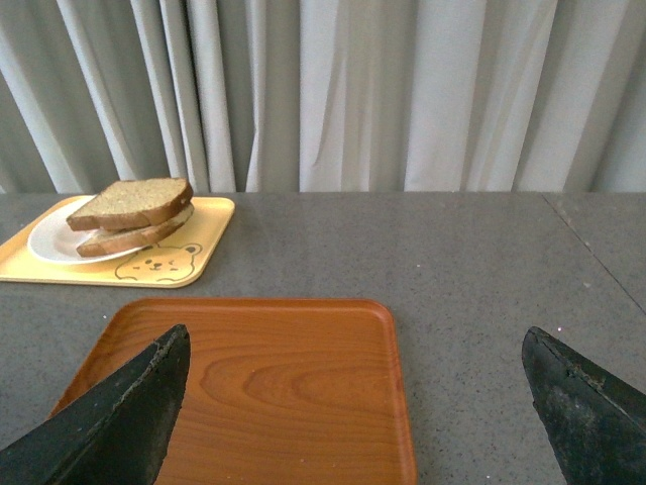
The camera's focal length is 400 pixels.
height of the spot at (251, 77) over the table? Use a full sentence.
Relative to the table, the height of the spot at (251, 77) is 193 mm.
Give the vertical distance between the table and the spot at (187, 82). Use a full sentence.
Relative to the table, the height of the spot at (187, 82) is 190 mm.
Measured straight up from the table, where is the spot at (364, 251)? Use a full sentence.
The spot at (364, 251) is 0 mm above the table.
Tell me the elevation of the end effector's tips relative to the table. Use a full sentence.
The tool tip's height over the table is 244 mm.
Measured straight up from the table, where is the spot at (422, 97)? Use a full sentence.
Measured up from the table, the spot at (422, 97) is at 165 mm.
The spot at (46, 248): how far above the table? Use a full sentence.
Measured up from the table, the spot at (46, 248) is at 17 mm.
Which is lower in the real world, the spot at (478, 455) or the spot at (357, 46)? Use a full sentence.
Of the spot at (478, 455) and the spot at (357, 46), the spot at (478, 455) is lower.
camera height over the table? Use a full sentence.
The lens's height over the table is 319 mm.
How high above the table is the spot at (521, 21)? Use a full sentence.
Measured up from the table, the spot at (521, 21) is at 267 mm.
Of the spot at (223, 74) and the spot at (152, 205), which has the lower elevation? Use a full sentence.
The one that's lower is the spot at (152, 205).
